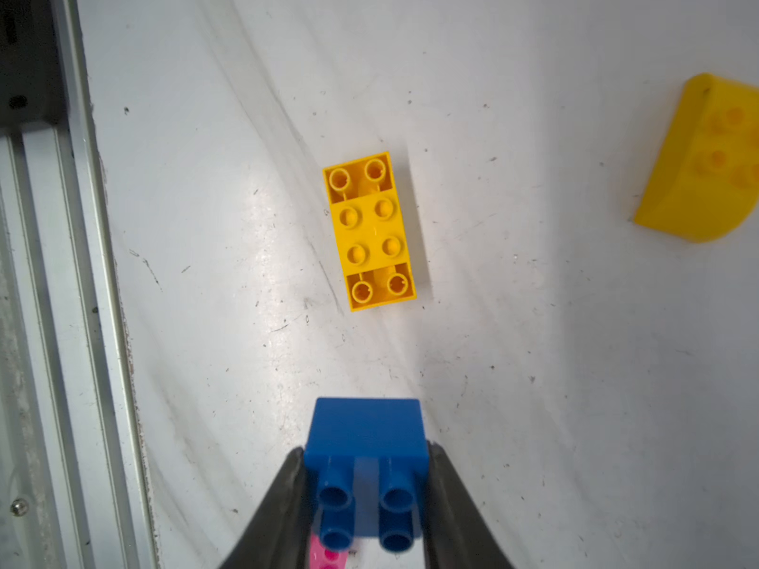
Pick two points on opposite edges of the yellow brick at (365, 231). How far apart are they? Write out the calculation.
True span ≈ 3.1 cm
Edges: (336, 238), (403, 224)
Span in pixels = sqrt((403 - 336)^2 + (238 - 224)^2) = 68 px
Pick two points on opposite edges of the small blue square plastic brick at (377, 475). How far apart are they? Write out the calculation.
True span ≈ 2.9 cm
Edges: (309, 474), (426, 476)
Span in pixels = sqrt((426 - 309)^2 + (476 - 474)^2) = 117 px
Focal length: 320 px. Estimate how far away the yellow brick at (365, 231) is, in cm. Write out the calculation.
Depth = focal length * true span / span in pixels = 320 * 3.1 / 68 = 14.6 cm
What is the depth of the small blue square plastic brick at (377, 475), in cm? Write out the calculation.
Depth = focal length * true span / span in pixels = 320 * 2.9 / 117 = 7.9 cm
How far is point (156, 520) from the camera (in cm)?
18.4
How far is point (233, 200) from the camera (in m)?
0.169
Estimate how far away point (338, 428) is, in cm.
8.3
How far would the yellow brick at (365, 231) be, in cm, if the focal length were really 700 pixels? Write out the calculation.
Depth = focal length * true span / span in pixels = 700 * 3.1 / 68 = 31.9 cm
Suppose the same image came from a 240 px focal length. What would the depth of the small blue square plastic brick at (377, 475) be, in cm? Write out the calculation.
Depth = focal length * true span / span in pixels = 240 * 2.9 / 117 = 5.9 cm
